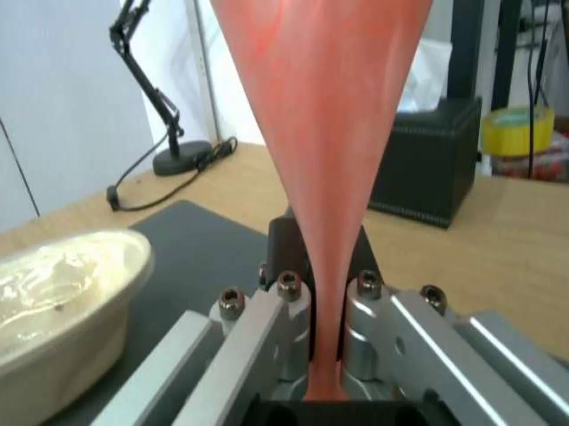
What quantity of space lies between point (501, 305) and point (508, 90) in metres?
0.88

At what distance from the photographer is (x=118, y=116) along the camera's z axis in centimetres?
101.2

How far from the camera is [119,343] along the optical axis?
0.787ft

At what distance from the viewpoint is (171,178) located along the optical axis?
64.4cm

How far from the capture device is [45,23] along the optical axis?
0.85m

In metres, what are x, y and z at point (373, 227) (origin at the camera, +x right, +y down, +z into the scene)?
(0.113, 0.014, 0.365)

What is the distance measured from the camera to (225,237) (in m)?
0.40

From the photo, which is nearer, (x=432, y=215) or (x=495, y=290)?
(x=495, y=290)

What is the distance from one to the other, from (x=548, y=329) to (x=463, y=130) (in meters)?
0.17

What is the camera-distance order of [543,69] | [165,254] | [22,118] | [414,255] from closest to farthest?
[414,255], [165,254], [22,118], [543,69]

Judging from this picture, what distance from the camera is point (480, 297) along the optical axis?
0.25 meters

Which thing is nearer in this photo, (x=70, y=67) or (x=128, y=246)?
(x=128, y=246)

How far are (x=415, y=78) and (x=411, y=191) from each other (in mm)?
100

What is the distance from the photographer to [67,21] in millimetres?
881

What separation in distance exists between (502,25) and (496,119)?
0.39 meters

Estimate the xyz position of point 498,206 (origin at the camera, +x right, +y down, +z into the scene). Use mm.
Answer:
(266, -6, 355)

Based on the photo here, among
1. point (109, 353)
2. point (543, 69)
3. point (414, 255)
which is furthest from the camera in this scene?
point (543, 69)

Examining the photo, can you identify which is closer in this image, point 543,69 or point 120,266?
point 120,266

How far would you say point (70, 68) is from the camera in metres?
0.90

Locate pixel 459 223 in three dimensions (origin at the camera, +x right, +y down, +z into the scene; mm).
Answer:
(211, 10, 344)

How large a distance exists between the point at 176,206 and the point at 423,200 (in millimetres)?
400

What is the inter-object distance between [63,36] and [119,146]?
11.26 inches

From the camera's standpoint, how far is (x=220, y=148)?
2.273 feet
